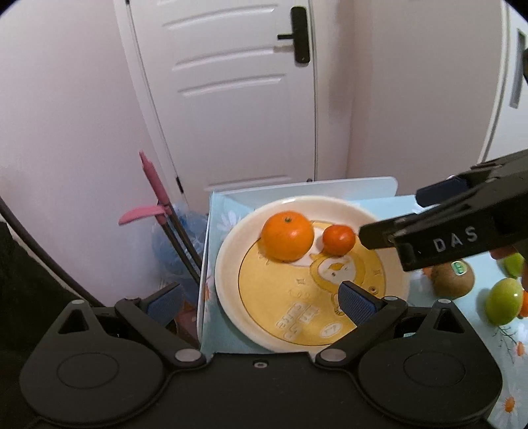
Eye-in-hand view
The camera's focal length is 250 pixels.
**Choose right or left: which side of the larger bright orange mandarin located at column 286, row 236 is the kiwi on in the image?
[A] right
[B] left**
[A] right

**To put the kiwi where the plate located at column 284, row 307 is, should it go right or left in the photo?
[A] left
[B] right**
[A] left

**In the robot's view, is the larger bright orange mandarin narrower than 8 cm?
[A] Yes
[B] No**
[A] Yes

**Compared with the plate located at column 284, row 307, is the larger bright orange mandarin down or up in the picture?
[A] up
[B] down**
[A] up

